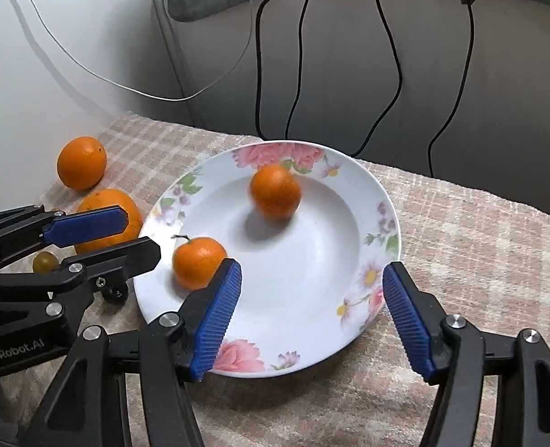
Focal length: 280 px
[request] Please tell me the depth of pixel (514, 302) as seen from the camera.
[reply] Maybe 13.3cm.
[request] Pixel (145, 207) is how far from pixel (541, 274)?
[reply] About 35.4cm apart.
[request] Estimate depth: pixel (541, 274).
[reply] Pixel (541, 274) sits about 13.5cm away.
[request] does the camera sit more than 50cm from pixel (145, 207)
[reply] no
